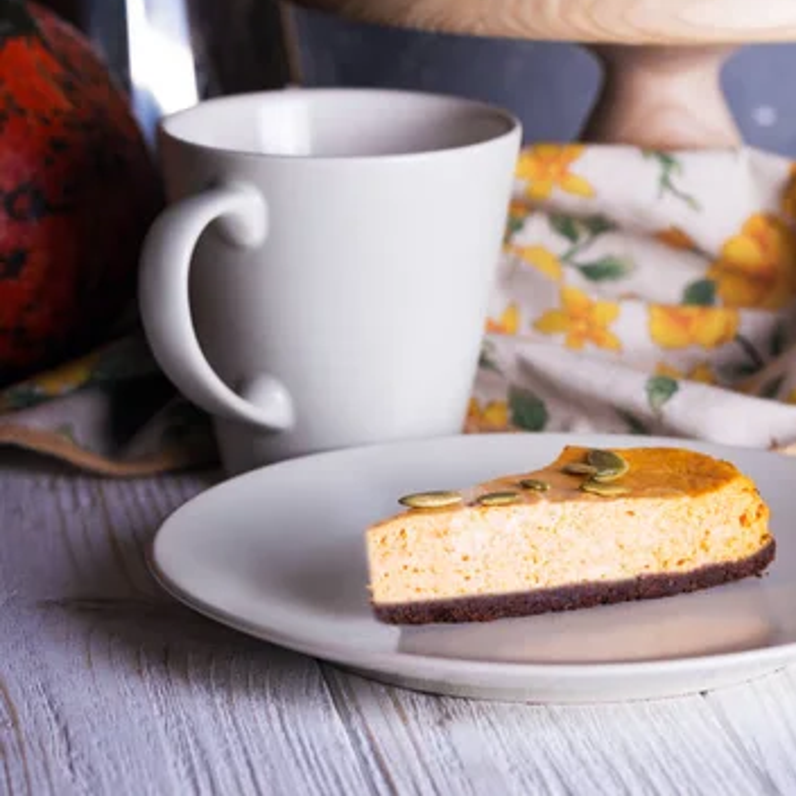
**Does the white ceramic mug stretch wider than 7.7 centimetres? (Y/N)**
Y

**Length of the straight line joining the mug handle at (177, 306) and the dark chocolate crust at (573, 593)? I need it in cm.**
14.9 centimetres

